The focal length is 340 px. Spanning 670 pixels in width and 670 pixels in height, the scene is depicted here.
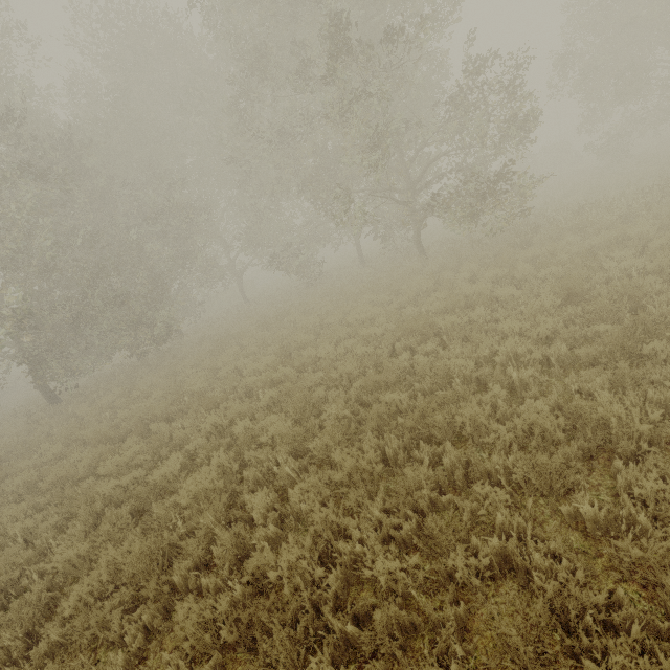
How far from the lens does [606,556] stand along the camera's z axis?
294 cm

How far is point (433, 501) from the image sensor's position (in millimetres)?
3961

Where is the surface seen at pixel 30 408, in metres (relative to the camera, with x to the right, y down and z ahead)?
(-15.70, 3.81, 17.30)

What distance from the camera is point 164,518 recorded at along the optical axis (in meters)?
5.16

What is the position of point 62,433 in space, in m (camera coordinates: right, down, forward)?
(-8.83, 3.20, 10.84)

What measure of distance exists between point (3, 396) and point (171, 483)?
110 ft

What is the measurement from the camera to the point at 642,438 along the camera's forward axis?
3.60m

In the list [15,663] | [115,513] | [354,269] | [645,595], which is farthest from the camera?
[354,269]

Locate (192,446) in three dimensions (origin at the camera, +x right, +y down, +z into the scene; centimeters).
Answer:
(-305, 238, 716)

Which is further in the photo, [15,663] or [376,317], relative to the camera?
[376,317]

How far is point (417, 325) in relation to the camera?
8.12 m

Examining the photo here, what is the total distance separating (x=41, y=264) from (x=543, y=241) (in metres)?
20.7

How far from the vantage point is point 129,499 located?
5922mm

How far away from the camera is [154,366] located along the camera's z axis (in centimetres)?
1673

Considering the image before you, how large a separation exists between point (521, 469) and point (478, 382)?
250 centimetres

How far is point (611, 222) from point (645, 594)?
10990mm

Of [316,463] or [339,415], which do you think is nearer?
[316,463]

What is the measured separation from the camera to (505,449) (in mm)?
4234

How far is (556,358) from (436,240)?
14272 millimetres

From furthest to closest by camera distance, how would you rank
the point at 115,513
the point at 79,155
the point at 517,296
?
the point at 79,155
the point at 517,296
the point at 115,513

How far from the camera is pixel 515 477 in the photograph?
3.64m

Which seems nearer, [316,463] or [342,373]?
[316,463]

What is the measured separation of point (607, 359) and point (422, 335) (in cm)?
370
